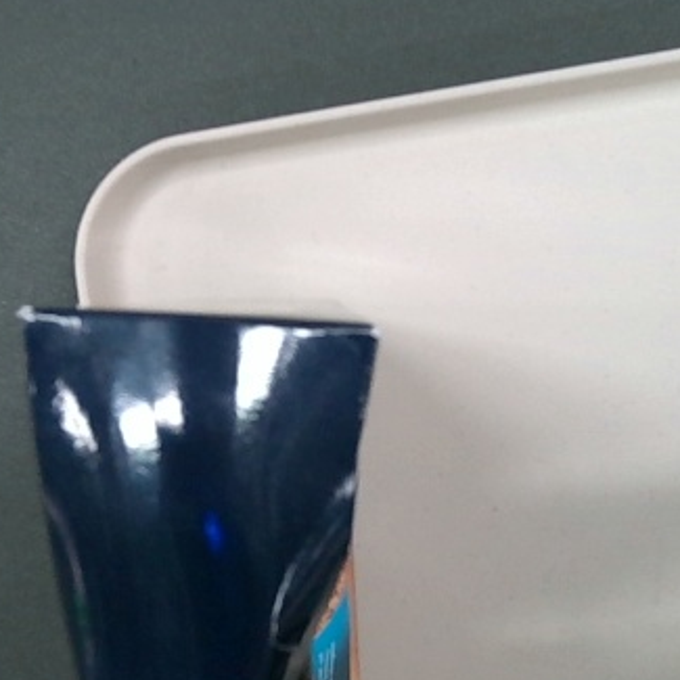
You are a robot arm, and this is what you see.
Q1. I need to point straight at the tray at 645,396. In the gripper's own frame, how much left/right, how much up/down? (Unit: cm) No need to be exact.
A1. Move 10 cm to the right and 4 cm up.

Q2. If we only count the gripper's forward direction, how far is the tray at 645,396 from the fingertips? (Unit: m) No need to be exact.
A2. 0.03 m ahead.

